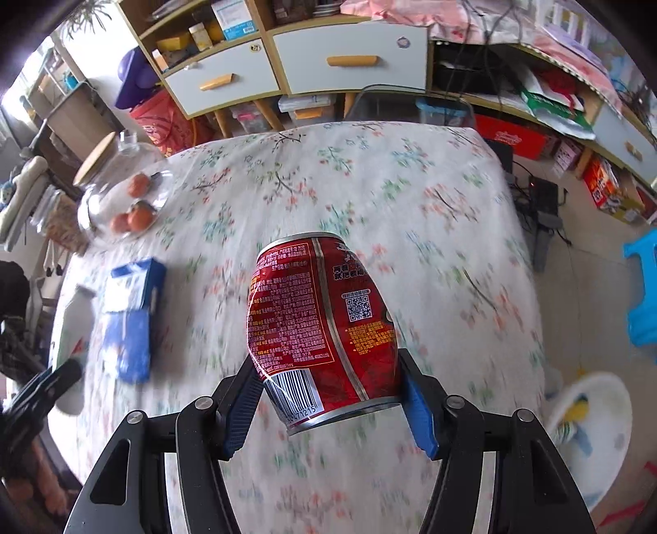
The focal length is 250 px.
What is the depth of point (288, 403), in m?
0.090
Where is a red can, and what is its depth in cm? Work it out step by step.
Pixel: (320, 334)
Edge pixels: (248, 347), (386, 308)
Span in the image = sqrt((386 - 248)^2 + (347 - 308)^2) = 143 px
Real span ≈ 6.3 cm
Depth = focal length * real span / span in the image = 250 * 6.3 / 143 = 11.0 cm
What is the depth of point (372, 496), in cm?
13.8
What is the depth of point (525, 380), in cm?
14.5
